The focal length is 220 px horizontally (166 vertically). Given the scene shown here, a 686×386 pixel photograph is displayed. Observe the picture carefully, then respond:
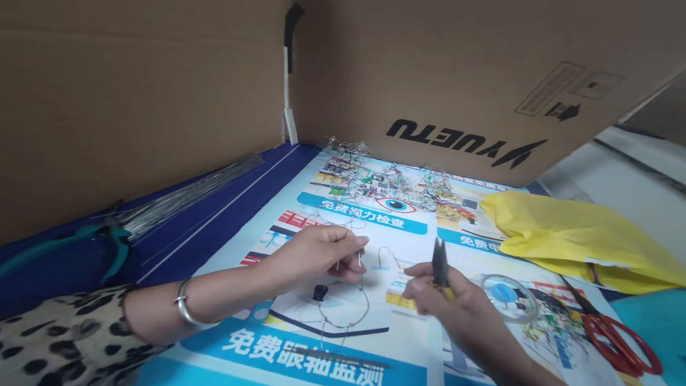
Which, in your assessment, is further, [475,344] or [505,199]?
[505,199]

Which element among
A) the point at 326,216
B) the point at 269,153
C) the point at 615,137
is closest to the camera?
the point at 326,216

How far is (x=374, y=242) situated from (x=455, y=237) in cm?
16.3

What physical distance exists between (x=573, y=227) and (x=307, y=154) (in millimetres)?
572

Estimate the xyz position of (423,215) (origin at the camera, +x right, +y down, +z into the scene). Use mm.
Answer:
(159, 59, 424)

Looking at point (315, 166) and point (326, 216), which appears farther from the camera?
point (315, 166)

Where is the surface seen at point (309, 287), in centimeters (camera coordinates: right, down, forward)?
(-4.2, 15.8, 26.7)

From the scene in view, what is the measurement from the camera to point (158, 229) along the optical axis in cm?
30.9

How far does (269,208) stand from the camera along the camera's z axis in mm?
376

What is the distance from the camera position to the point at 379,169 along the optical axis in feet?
1.78

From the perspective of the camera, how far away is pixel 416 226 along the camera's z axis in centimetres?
39.4

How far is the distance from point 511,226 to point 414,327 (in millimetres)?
310

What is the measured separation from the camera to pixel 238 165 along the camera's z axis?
452mm

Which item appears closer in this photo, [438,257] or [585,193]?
[438,257]

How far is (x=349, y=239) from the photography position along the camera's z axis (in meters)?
0.24

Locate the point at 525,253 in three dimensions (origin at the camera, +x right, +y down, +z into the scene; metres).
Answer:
(0.312, 0.136, 0.352)

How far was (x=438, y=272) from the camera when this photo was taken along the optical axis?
0.687ft

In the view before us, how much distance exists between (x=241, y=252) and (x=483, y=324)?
0.931ft

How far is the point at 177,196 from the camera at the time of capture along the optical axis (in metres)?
0.35

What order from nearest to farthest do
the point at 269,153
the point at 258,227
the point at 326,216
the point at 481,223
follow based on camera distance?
the point at 258,227, the point at 326,216, the point at 481,223, the point at 269,153

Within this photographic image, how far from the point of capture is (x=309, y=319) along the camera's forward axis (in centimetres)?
23.3

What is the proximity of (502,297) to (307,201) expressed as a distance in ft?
1.19

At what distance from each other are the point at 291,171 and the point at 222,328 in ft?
1.19
